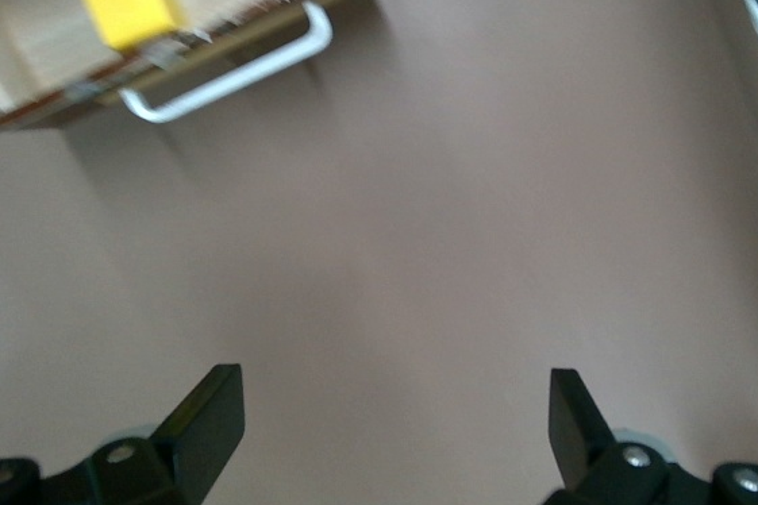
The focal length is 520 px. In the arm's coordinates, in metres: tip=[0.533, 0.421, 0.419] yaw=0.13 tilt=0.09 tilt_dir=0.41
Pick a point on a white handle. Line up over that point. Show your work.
White handle: at (316, 39)
Spot straight below the gripper: (387, 210)
Gap right in the picture ≈ -0.056 m
Gap up in the picture ≈ 0.159 m
Picture right, in the arm's axes = (cos(yaw), sin(yaw)) = (cos(0.13), sin(0.13)) = (0.992, 0.130)
Picture up, in the arm's axes = (-sin(yaw), cos(yaw)) = (-0.130, 0.992)
Move = gap right × picture right + gap up × picture up = -0.056 × (0.992, 0.130) + 0.159 × (-0.130, 0.992) = (-0.076, 0.150) m
Goal = tip + move = (0.533, 0.421) + (-0.076, 0.150) = (0.457, 0.571) m
Length of the move = √((-0.076)² + 0.150²) = 0.168 m
Lined up to begin with (within 0.02 m)? 0.168 ≥ 0.02, so no
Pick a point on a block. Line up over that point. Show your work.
Block: at (133, 7)
Spot straight below the gripper: (387, 210)
Gap right in the picture ≈ -0.177 m
Gap up in the picture ≈ 0.172 m
Picture right, in the arm's axes = (cos(yaw), sin(yaw)) = (cos(0.13), sin(0.13)) = (0.992, 0.130)
Picture up, in the arm's axes = (-sin(yaw), cos(yaw)) = (-0.130, 0.992)
Move = gap right × picture right + gap up × picture up = -0.177 × (0.992, 0.130) + 0.172 × (-0.130, 0.992) = (-0.198, 0.148) m
Goal = tip + move = (0.533, 0.421) + (-0.198, 0.148) = (0.335, 0.569) m
Length of the move = √((-0.198)² + 0.148²) = 0.247 m
Lined up to begin with (within 0.02 m)? 0.247 ≥ 0.02, so no
